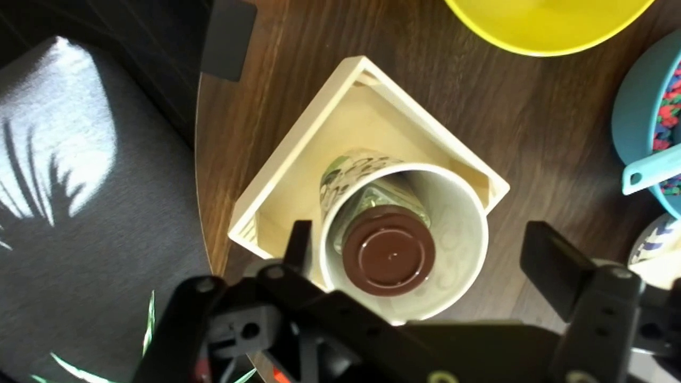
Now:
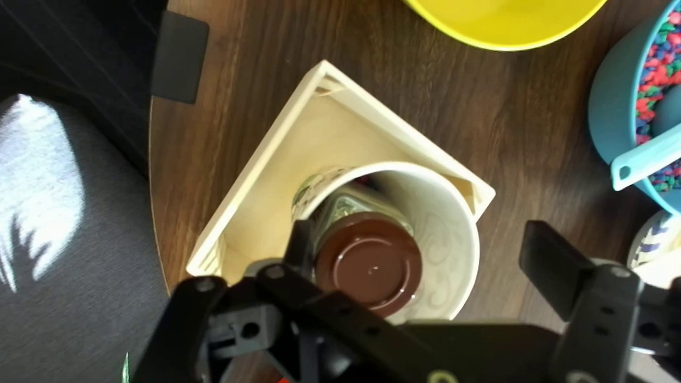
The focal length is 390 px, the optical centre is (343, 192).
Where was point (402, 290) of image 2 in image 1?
[417, 273]
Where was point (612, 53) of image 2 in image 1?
[645, 57]
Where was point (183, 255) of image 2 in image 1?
[221, 218]
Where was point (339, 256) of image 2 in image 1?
[363, 244]
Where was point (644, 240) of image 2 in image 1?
[647, 239]
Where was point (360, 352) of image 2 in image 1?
on the gripper
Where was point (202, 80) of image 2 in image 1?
[247, 59]
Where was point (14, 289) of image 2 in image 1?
[52, 223]
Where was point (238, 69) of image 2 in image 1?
[281, 52]
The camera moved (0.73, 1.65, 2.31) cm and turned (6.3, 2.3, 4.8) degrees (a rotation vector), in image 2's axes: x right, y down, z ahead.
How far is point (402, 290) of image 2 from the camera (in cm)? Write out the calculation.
Same point in image 1: (417, 273)
Lens distortion: small
Without the rotation = (417, 273) rotated by (-6.3, -2.3, -4.8) degrees = (411, 312)
Disparity in y = 312 − 290 = 22 px
Pixels from centre = 312 − 192 = 120 px
Depth = (focal length × move down − pixels from centre × move ahead) / disparity = (390 × 1.65 − 120 × 2.31) / 22 = (643.5 − 277.2) / 22 = 366.3 / 22 = 16.7 cm
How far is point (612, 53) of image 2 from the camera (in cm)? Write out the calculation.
Same point in image 1: (645, 57)
Lens distortion: small
Without the rotation = (645, 57) rotated by (-6.3, -2.3, -4.8) degrees = (602, 84)
Disparity in y = 84 − 53 = 31 px
Pixels from centre = 84 − 192 = -108 px
Depth = (focal length × move down − pixels from centre × move ahead) / disparity = (390 × 1.65 − (-108) × 2.31) / 31 = (643.5 − (-249.48)) / 31 = 892.98 / 31 = 28.8 cm
